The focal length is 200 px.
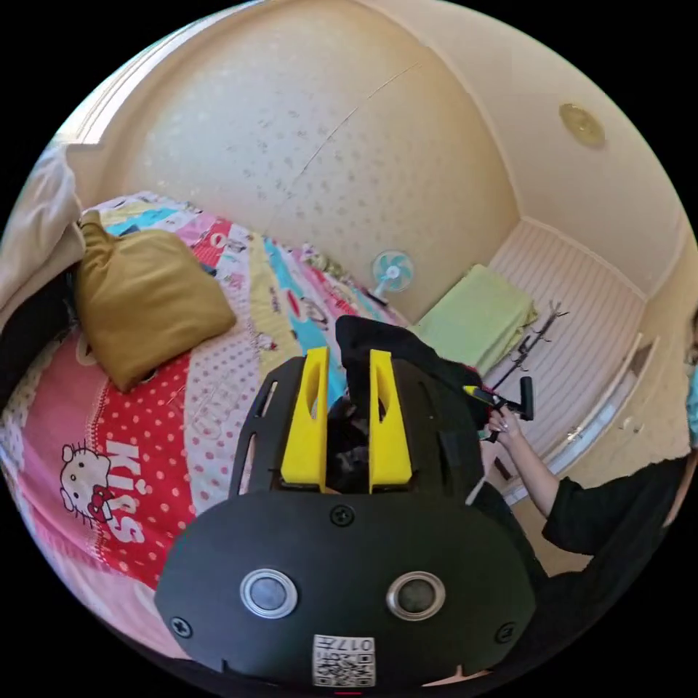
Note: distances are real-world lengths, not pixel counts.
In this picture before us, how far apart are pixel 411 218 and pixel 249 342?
1947 millimetres

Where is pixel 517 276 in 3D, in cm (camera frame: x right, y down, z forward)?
(233.7, -112.3, 223.7)

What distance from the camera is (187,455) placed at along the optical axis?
0.172 metres

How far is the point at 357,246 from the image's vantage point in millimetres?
1649

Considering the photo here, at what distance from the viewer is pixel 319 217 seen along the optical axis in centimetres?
134.8

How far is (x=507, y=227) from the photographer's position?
2.190 m

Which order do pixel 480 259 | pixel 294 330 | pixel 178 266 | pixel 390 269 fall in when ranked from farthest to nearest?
pixel 480 259, pixel 390 269, pixel 294 330, pixel 178 266

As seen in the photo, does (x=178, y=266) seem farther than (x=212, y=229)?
No

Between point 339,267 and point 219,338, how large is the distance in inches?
53.74

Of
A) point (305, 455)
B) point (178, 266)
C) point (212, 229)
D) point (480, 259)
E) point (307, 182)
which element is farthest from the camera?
point (480, 259)

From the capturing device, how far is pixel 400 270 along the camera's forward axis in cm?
167.0

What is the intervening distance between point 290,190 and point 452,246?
1881 millimetres

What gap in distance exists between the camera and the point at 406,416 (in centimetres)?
8.1

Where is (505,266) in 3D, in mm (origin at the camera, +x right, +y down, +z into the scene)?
(2248, -1312, 2362)

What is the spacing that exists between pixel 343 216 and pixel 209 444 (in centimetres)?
171.7

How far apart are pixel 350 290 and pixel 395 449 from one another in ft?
4.977

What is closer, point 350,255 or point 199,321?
point 199,321

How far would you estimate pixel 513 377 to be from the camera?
2163 mm

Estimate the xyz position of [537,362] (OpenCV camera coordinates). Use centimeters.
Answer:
(231.6, 8.5, 195.3)

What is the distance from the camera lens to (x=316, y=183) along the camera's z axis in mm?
1150

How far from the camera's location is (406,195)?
1.464 m

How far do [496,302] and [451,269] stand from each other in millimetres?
700

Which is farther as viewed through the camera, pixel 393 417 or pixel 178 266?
pixel 178 266
